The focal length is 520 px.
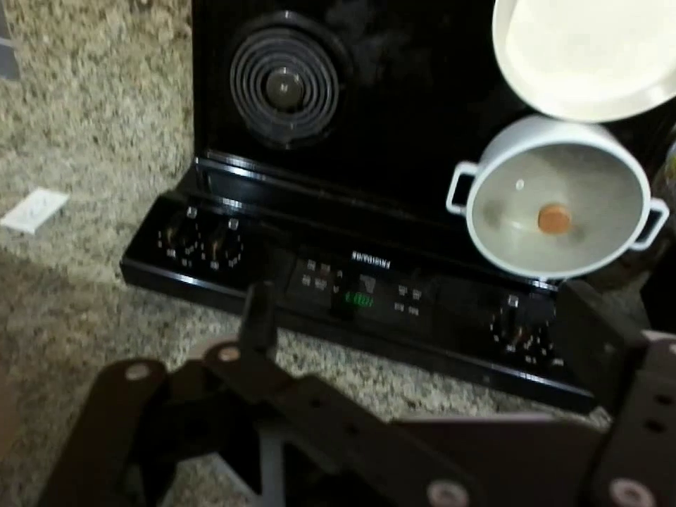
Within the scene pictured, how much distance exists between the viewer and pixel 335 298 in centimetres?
78.5

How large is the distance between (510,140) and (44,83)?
85.4cm

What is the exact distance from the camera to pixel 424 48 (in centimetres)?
76.8

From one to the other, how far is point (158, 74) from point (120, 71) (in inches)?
2.85

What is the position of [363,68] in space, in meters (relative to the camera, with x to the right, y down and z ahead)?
(0.039, -0.286, 0.802)

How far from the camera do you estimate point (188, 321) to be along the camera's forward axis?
763mm

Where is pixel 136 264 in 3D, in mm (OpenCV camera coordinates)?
(-295, 16, 749)

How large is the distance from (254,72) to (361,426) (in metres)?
0.831

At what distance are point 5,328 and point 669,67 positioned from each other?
1.002 m

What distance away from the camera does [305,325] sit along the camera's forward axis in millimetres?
767

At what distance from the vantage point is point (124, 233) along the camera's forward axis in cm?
85.8

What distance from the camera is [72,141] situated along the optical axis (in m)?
1.020

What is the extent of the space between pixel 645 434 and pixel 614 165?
0.822 meters

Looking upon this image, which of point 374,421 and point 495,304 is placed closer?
point 374,421

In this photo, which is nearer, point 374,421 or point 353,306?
point 374,421

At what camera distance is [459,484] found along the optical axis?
7.2 cm

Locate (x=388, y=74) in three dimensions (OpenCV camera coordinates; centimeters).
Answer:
(7.7, -27.6, 80.1)

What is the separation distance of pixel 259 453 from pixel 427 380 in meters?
0.704

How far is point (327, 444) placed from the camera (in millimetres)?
83

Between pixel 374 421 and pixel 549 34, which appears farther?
pixel 549 34

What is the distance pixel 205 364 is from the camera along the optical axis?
0.113 m
